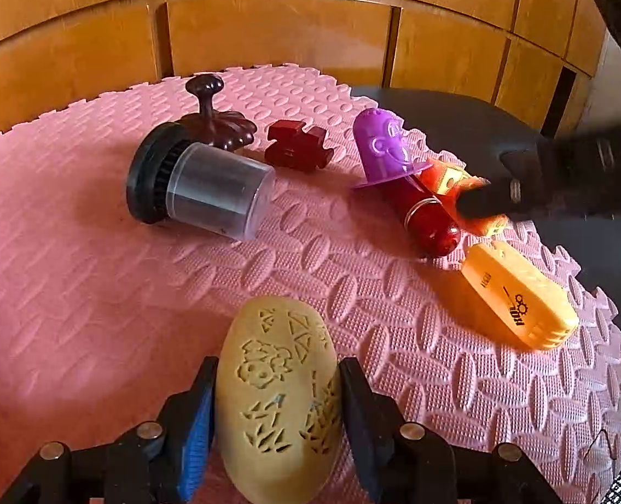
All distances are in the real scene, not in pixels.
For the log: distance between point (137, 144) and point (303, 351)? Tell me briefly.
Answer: Close to 24.8 centimetres.
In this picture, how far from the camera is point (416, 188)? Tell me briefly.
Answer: Its depth is about 19.3 centimetres.
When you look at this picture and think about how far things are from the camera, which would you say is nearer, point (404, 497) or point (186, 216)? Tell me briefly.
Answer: Point (404, 497), by the look of it.
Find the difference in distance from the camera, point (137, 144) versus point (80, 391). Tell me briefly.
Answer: Roughly 15.0 centimetres.
